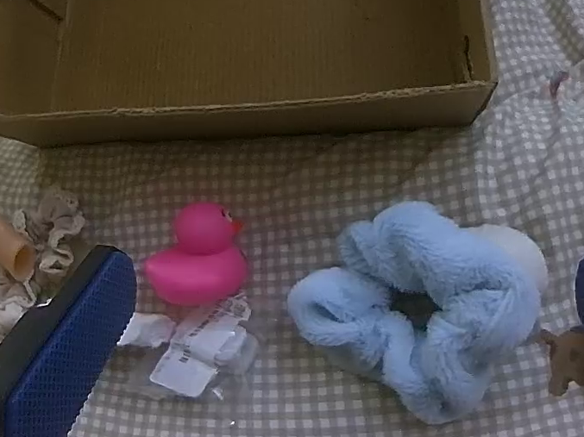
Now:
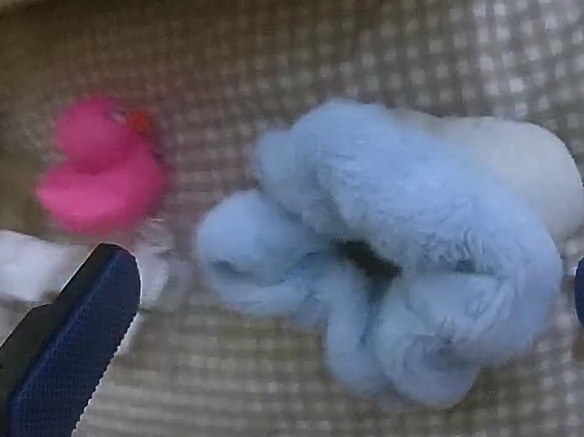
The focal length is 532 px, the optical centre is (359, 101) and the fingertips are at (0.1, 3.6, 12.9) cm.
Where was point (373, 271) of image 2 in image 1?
[417, 316]
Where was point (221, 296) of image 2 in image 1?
[305, 334]
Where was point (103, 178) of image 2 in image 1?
[207, 260]
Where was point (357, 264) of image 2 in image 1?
[405, 315]
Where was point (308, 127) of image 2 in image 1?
[387, 214]
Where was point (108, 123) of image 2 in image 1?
[220, 220]
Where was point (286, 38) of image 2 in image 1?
[351, 183]
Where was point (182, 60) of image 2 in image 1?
[269, 193]
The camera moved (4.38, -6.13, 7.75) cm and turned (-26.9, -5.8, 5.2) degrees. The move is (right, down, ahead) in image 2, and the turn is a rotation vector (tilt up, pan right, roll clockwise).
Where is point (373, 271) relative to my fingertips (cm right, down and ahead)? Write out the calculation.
Same point in image 1: (417, 316)
Lens distortion: significant, but it mostly cancels in the depth
Corrected for the turn = (417, 316) rotated by (26.9, 5.8, -5.2) degrees = (475, 49)
Parallax in y = 49 - 271 = -222 px
Pixels from centre = 49 - 101 = -52 px
Depth = (focal length * move down - pixels from centre * move ahead) / parallax = (532 * (-6.13) - (-52) * 7.75) / (-222) = (-3261.16 - (-403)) / (-222) = -2858.16 / (-222) = 12.9 cm
Right of the camera ~ 0.4 cm
Down from the camera ~ 4.3 cm
From the fingertips = (right, down, depth) - fingertips = (0.4, 4.3, 12.9) - (0.1, 3.6, 12.9) = (0.3, 0.7, 0.0) cm
Would closing now pinch that exact spot? yes
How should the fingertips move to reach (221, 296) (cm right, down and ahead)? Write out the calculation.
Same point in image 1: (305, 334)
Lens distortion: significant, but it mostly cancels in the depth
Corrected for the turn = (305, 334) rotated by (26.9, 5.8, -5.2) degrees = (371, 72)
Parallax in y = 72 - 296 = -224 px
Pixels from centre = 72 - 101 = -29 px
Depth = (focal length * move down - pixels from centre * move ahead) / parallax = (532 * (-6.13) - (-29) * 7.75) / (-224) = (-3261.16 - (-224.75)) / (-224) = -3036.41 / (-224) = 13.6 cm
Right of the camera ~ -3.8 cm
Down from the camera ~ 5.4 cm
From the fingertips = (right, down, depth) - fingertips = (-3.8, 5.4, 13.6) - (0.1, 3.6, 12.9) = (-3.9, 1.8, 0.7) cm
Would closing now pinch that exact spot? no
